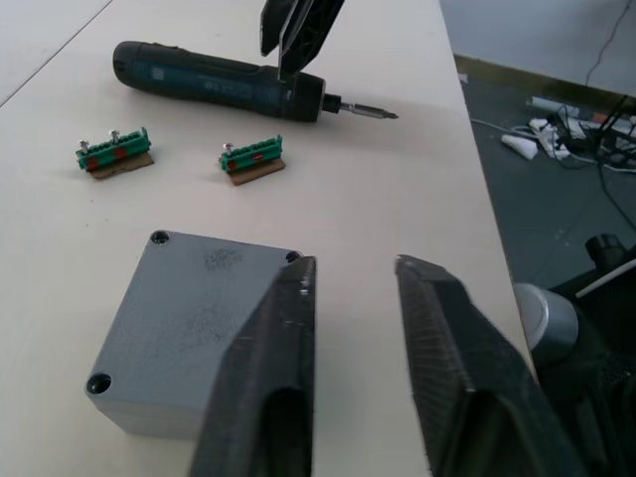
i need the depth for the lid at (195, 318)
I need it in mm.
Answer: about 148 millimeters
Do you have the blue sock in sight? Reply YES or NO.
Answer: NO
